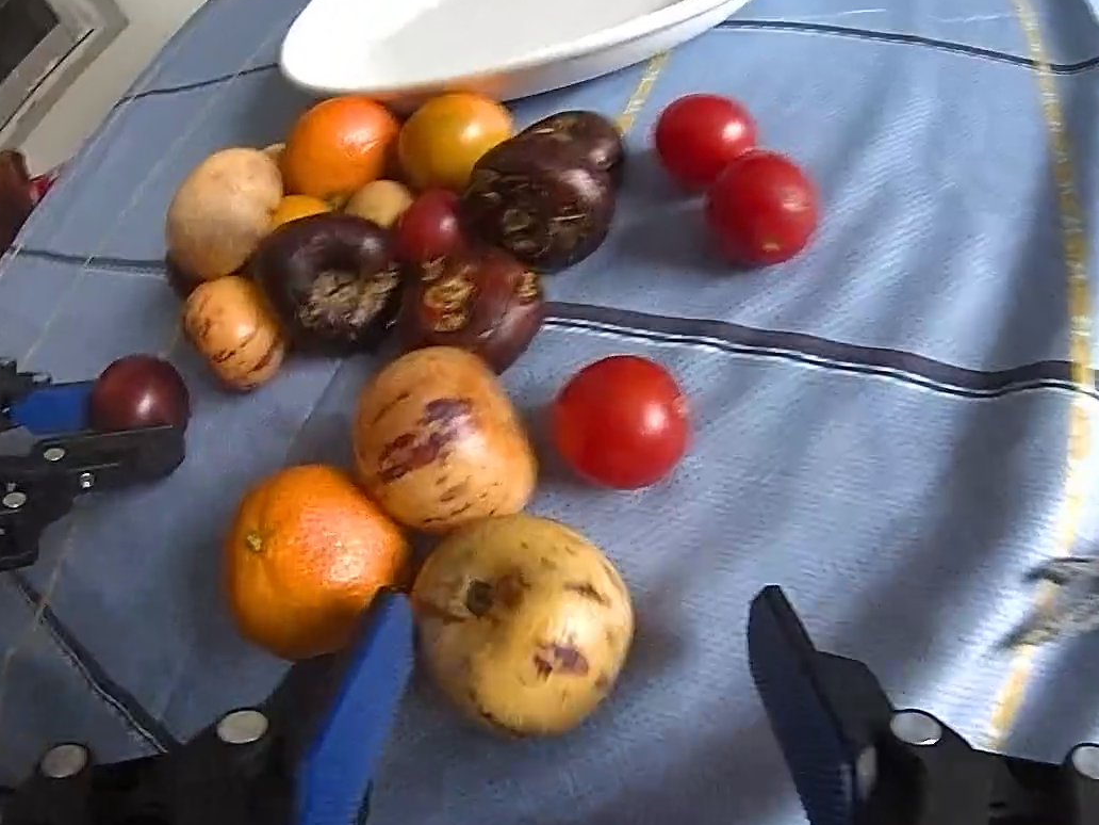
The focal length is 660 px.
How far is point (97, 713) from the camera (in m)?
0.164
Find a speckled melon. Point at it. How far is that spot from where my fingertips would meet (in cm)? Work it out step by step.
Where the fingertips would meet: at (589, 613), depth ≈ 12.9 cm
Speckled melon: at (521, 620), depth ≈ 11.0 cm
Ahead = object depth − fingertip depth = 11.0 − 12.9 = -1.9 cm
Right of the fingertips ≈ -1.2 cm
Down from the fingertips ≈ -0.4 cm
Total distance = √(ahead² + right² + down²) = √((-1.9)² + (-1.2)² + (-0.4)²) = 2.3 cm
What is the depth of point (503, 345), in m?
0.170
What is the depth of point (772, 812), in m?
0.110
